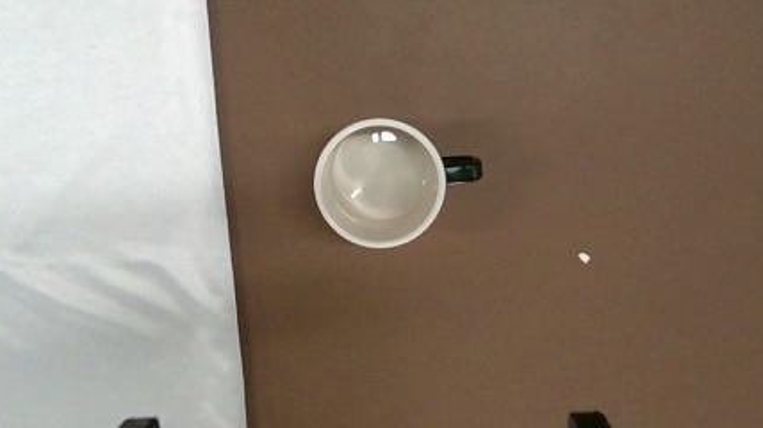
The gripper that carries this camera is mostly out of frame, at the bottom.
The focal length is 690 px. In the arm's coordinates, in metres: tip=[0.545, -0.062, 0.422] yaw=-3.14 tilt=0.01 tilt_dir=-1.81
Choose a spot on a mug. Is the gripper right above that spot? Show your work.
Mug: pixel (382, 182)
Going straight down, the gripper lands at: (393, 193)
Gap right in the picture ≈ -0.009 m
Gap up in the picture ≈ 0.009 m
Picture right, in the arm's axes = (cos(yaw), sin(yaw)) = (cos(-3.14), sin(-3.14)) = (-1.000, -0.002)
Picture up, in the arm's axes = (-sin(yaw), cos(yaw)) = (0.002, -1.000)
Move = gap right × picture right + gap up × picture up = -0.009 × (-1.000, -0.002) + 0.009 × (0.002, -1.000) = (0.009, -0.009) m
New position = tip + move = (0.545, -0.062) + (0.009, -0.009) = (0.554, -0.071) m
Length of the move = √(0.009² + (-0.009)²) = 0.013 m
Lined up (within 0.02 m)? 0.013 < 0.02, so yes
